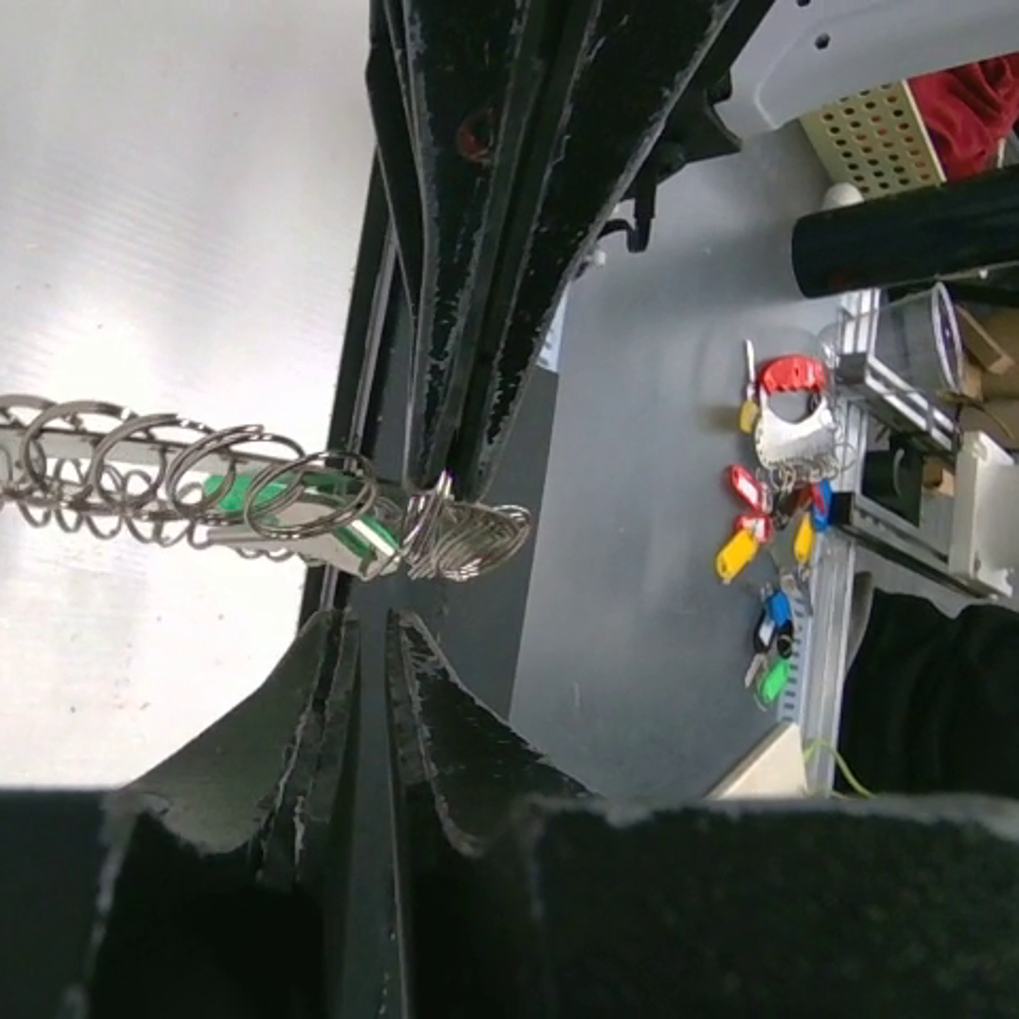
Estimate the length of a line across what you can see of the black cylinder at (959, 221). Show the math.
True span ≈ 6.5 cm
Opposite edges: (951, 182), (969, 270)
Apparent span = √((969 − 951)² + (270 − 182)²) = 90 px
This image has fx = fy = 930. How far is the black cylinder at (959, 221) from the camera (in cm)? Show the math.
Depth = focal length × true span ÷ apparent span = 930 × 6.5 ÷ 90 = 67.2 cm
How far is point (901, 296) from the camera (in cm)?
81.0
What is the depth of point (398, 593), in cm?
46.3
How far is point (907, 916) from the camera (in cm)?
3.1
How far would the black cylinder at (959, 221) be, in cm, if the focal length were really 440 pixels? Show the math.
Depth = focal length × true span ÷ apparent span = 440 × 6.5 ÷ 90 = 31.8 cm
